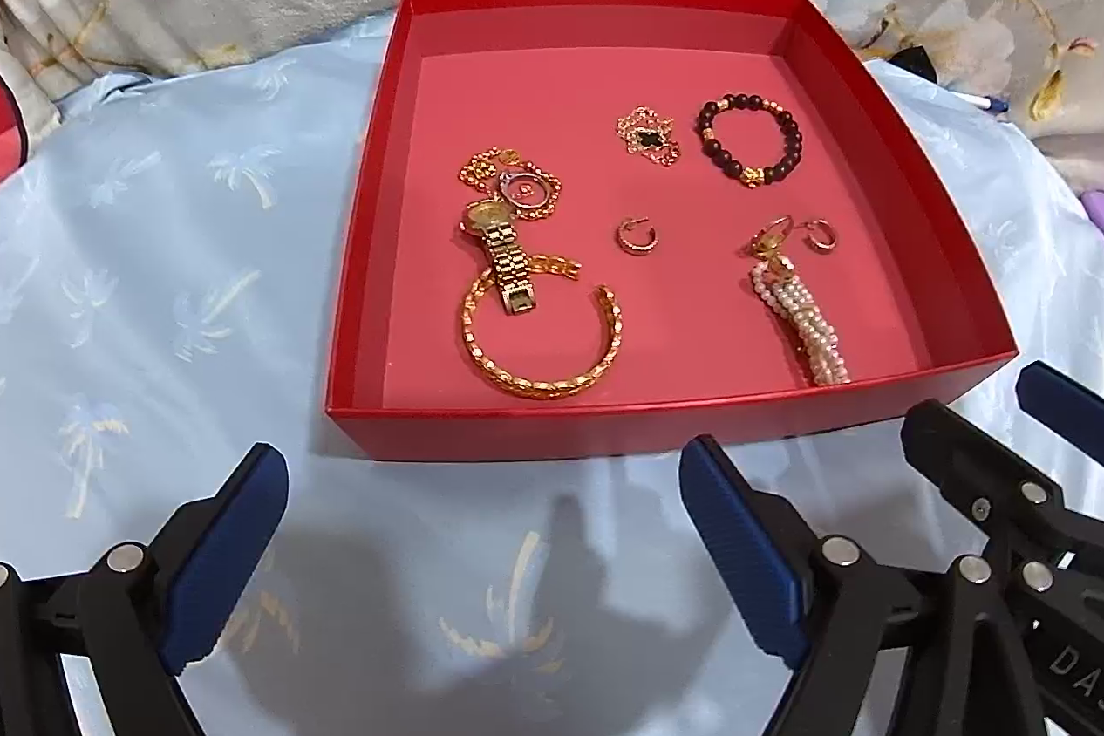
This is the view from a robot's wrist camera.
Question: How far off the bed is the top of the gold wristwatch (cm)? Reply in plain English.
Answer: Its top is 2.2 cm up.

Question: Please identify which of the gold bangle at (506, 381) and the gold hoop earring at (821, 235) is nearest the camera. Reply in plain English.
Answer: The nearer one is the gold bangle.

